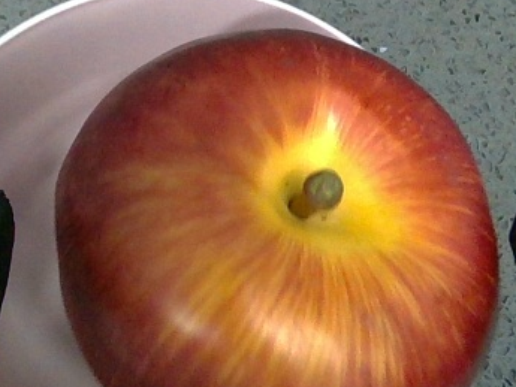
To hold on to the plate at (0, 127) for as long as possible while panning, which way should the camera go, right or left?
Answer: left
Would the part of the plate at (0, 127) be in the half of this photo touching the neighbouring image if the neighbour went on the right?
Answer: no
